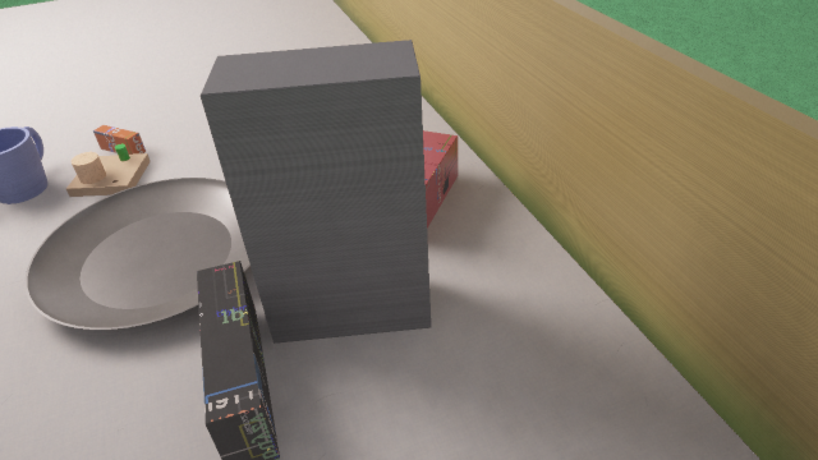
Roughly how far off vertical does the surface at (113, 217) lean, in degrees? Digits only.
69
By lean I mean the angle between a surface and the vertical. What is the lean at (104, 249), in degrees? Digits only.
89
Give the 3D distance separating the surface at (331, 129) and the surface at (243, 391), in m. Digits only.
0.205
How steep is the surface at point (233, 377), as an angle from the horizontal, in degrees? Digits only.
0
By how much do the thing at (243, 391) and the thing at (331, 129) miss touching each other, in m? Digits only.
0.011
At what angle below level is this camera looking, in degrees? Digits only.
39
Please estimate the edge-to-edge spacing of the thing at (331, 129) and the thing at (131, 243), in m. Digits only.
0.036
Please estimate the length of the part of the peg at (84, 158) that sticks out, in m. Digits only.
0.030
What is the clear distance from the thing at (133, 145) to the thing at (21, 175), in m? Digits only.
0.065
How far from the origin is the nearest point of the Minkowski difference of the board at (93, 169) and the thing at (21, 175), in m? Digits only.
0.041
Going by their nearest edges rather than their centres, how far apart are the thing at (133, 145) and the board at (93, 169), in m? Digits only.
0.011
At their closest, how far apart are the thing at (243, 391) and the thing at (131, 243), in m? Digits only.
0.010
